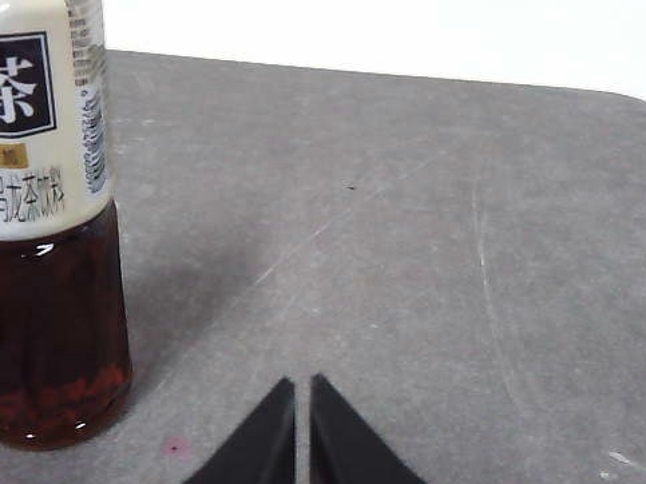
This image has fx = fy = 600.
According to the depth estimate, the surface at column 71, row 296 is 20.7 cm from the camera.
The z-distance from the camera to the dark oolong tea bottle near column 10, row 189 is 17.4 cm.
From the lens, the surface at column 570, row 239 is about 43.0 cm away.
